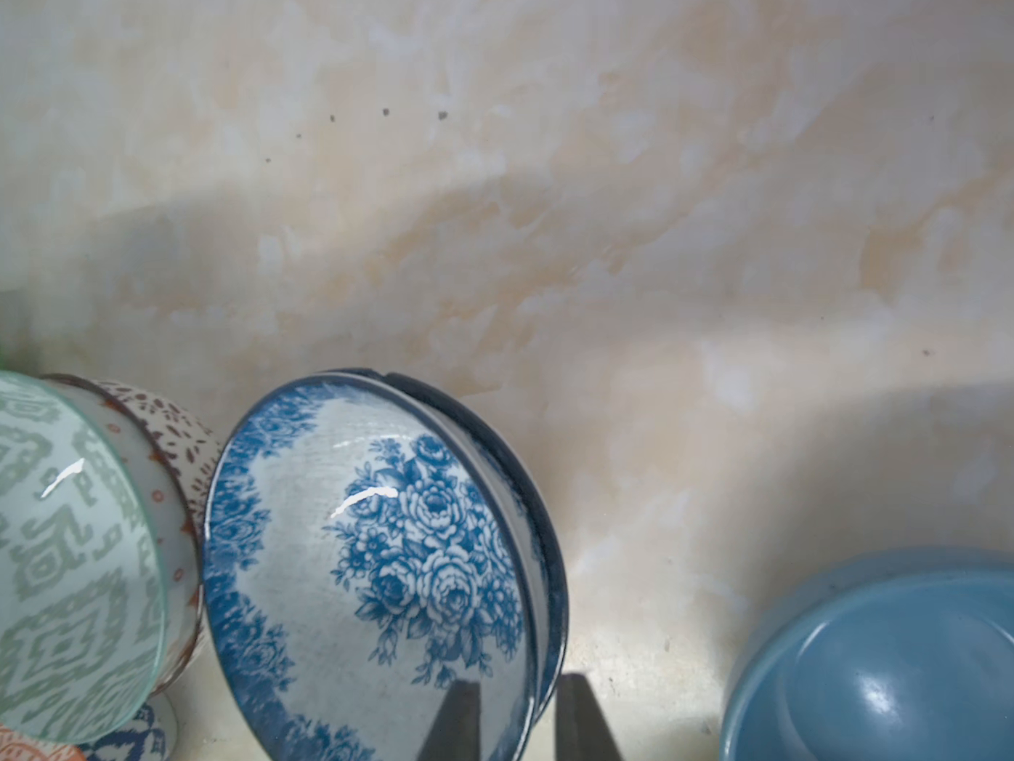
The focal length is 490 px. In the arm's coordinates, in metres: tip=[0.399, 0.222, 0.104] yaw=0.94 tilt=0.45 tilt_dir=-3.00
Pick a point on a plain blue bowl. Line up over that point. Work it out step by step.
Plain blue bowl: pixel (954, 682)
Going straight down, the gripper lands at: (530, 641)
Gap right in the picture ≈ 0.110 m
Gap up in the picture ≈ -0.034 m
Picture right, in the arm's axes = (cos(yaw), sin(yaw)) = (cos(0.94), sin(0.94)) = (0.590, 0.808)
Picture up, in the arm's axes = (-sin(yaw), cos(yaw)) = (-0.808, 0.590)
Move = gap right * picture right + gap up * picture up = 0.110 * (0.590, 0.808) + (-0.034) * (-0.808, 0.590) = (0.092, 0.069) m
New position = tip + move = (0.399, 0.222) + (0.092, 0.069) = (0.491, 0.291) m
Distance to move = sqrt(0.092^2 + 0.069^2) = 0.115 m
Lined up already (within 0.02 m)? 0.115 >= 0.02, so no
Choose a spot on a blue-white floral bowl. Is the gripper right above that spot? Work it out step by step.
Blue-white floral bowl: pixel (372, 561)
Going straight down, the gripper lands at: (530, 641)
Gap right in the picture ≈ -0.071 m
Gap up in the picture ≈ -0.015 m, ignoring height (the point only appears above the landing spot because of the viewpoint)
Picture right, in the arm's axes = (cos(yaw), sin(yaw)) = (cos(0.94), sin(0.94)) = (0.590, 0.808)
Picture up, in the arm's axes = (-sin(yaw), cos(yaw)) = (-0.808, 0.590)
Move = gap right * picture right + gap up * picture up = -0.071 * (0.590, 0.808) + (-0.015) * (-0.808, 0.590) = (-0.030, -0.066) m
New position = tip + move = (0.399, 0.222) + (-0.030, -0.066) = (0.369, 0.156) m
Distance to move = sqrt((-0.030)^2 + (-0.066)^2) = 0.072 m
Lined up (within 0.02 m)? 0.072 >= 0.02, so no
